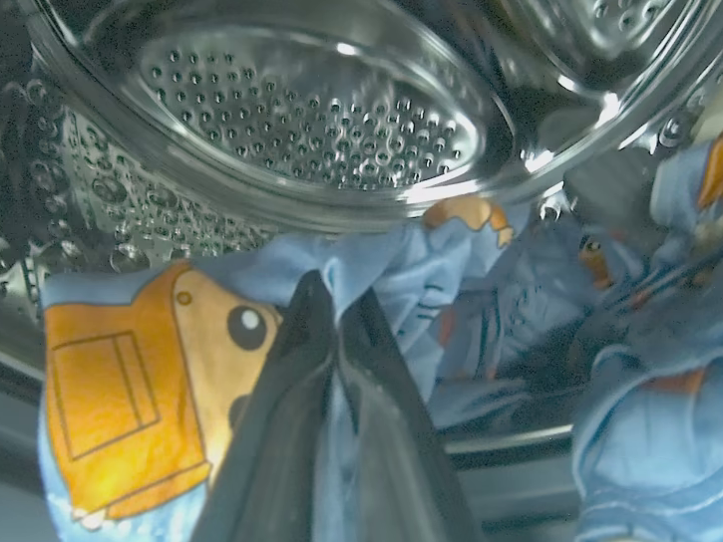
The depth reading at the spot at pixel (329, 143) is 39.2 centimetres.
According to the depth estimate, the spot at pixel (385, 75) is 35.3 centimetres from the camera.
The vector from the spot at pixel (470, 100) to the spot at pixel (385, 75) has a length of 6.7 centimetres.
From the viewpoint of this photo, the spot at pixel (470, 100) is 36.1 centimetres away.
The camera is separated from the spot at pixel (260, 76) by 35.8 centimetres.
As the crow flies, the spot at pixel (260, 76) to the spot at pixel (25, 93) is 15.7 centimetres.
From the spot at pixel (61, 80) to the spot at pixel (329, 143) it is 20.3 centimetres.
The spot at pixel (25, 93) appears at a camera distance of 29.6 centimetres.
